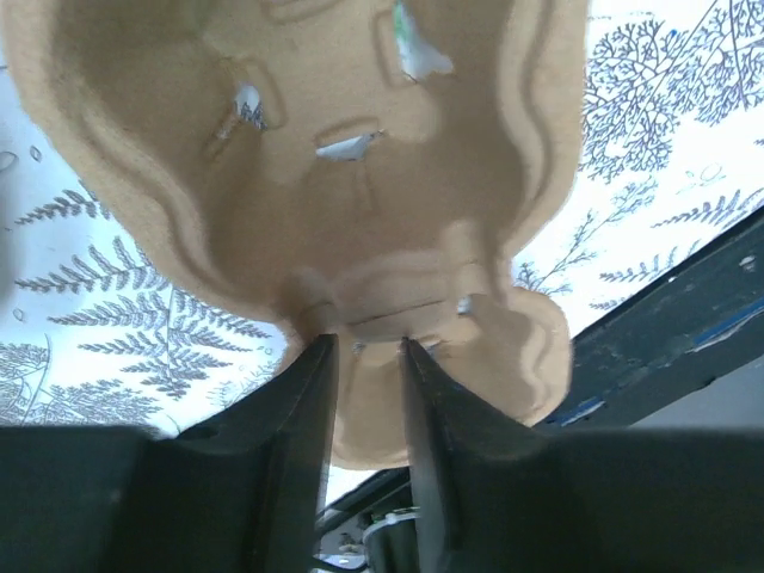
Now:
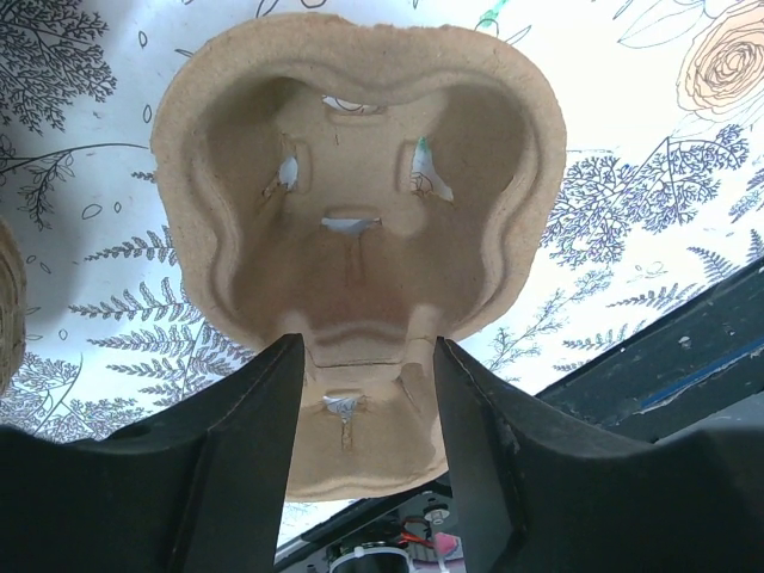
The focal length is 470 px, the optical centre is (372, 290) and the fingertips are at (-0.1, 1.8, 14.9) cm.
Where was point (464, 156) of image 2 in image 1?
[449, 1]
